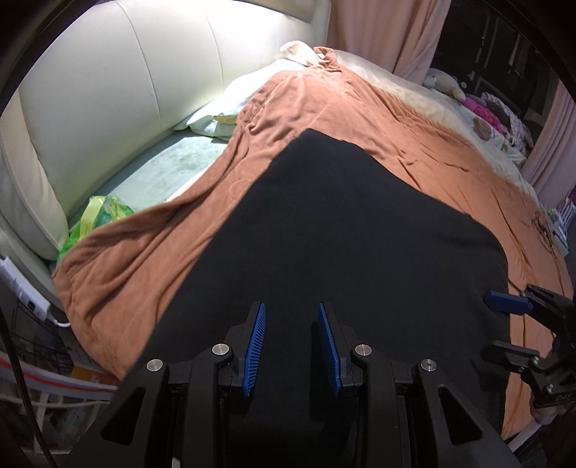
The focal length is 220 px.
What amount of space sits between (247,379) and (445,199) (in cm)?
55.6

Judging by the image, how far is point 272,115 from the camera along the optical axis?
0.365m

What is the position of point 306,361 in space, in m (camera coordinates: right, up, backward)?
(0.011, -0.065, -0.116)

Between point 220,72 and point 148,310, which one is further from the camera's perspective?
point 220,72

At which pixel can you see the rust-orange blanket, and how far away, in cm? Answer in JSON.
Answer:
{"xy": [310, 104], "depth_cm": 38.1}

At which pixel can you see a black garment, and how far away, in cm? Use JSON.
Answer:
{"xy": [360, 230], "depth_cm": 16.9}

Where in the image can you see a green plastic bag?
(97,216)

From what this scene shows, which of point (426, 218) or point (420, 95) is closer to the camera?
point (426, 218)

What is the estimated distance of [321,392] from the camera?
106mm

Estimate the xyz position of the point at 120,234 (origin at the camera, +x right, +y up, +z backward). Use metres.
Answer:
(-0.187, 0.017, -0.196)

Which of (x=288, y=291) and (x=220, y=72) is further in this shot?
(x=220, y=72)

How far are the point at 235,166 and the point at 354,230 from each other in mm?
245

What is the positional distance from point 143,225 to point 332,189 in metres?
0.206

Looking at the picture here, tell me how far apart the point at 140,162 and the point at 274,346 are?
0.425 m

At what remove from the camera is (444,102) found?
80.2 cm

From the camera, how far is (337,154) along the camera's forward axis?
21.9 centimetres

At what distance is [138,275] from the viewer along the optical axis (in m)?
0.196

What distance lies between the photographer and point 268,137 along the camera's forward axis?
1.217 feet

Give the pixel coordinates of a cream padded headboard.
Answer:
[119,72]

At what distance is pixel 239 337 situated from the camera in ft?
0.278

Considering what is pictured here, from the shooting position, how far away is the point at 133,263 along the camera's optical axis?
0.197 meters
